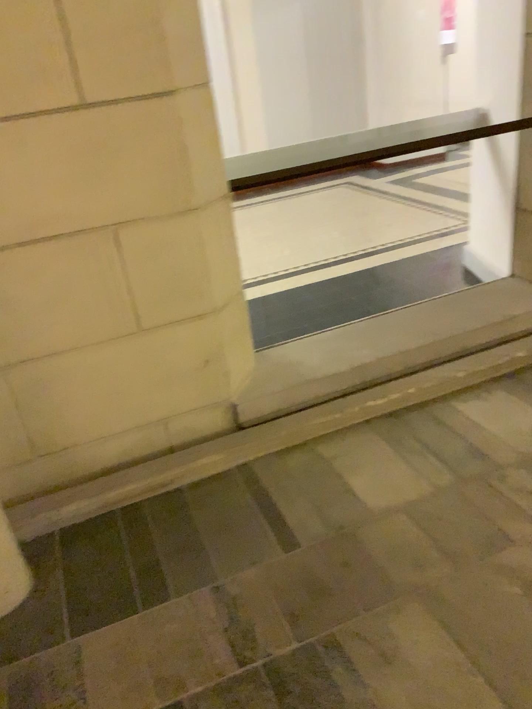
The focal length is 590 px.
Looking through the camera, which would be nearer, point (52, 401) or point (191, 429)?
point (52, 401)

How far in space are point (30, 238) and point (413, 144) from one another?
1.88 m

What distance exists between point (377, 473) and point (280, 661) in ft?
2.60

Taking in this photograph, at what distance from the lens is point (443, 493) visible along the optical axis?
6.46ft

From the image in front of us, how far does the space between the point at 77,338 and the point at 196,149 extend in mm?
789

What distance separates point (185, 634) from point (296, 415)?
102cm

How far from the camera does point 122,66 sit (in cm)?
184

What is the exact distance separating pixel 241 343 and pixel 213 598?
1.04 m

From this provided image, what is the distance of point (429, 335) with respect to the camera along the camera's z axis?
274 centimetres

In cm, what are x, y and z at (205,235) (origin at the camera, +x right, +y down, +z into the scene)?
(-22, -41, 214)

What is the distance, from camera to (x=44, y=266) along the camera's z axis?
6.54 feet

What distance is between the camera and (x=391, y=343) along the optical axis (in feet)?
8.89

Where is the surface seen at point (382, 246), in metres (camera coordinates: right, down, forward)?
(0.88, -0.75, 4.39)

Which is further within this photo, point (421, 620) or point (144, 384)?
point (144, 384)

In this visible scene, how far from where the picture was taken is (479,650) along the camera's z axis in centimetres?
146

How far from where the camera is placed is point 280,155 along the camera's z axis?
2.86 metres

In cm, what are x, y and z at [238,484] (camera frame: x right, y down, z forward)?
(-10, 51, 216)

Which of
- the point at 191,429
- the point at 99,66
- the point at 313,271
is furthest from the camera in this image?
the point at 313,271

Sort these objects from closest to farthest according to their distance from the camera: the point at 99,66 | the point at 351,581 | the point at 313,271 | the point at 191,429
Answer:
the point at 351,581 → the point at 99,66 → the point at 191,429 → the point at 313,271

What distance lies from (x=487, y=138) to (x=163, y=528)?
2584mm

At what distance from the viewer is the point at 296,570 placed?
175 centimetres

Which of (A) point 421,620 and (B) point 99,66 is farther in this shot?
(B) point 99,66

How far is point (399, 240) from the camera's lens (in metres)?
4.46
